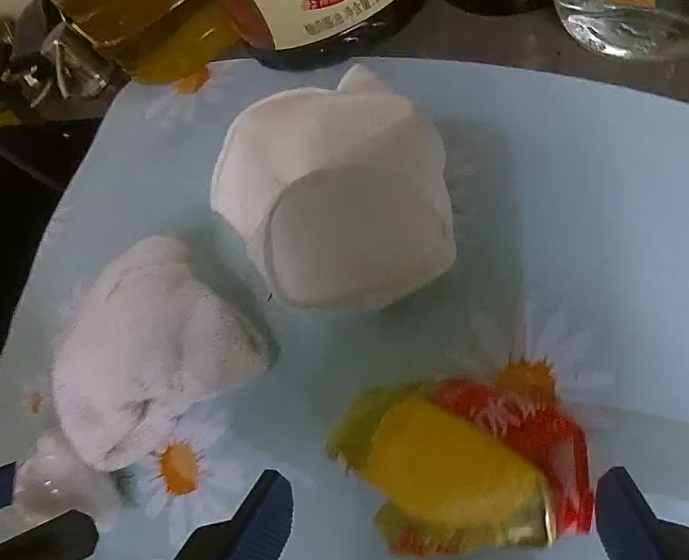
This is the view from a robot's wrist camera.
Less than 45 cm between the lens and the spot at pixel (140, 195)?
Yes
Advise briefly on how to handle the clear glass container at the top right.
Grip gently and keep it upright.
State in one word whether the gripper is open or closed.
Open
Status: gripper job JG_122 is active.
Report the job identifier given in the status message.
The job identifier is JG_122.
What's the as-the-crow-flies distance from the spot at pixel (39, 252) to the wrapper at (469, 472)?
Roughly 29.9 cm
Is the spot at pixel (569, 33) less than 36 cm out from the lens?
Yes
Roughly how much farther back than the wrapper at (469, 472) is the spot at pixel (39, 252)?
Roughly 17.2 cm
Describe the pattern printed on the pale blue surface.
It has white daisies with orange-yellow centres.
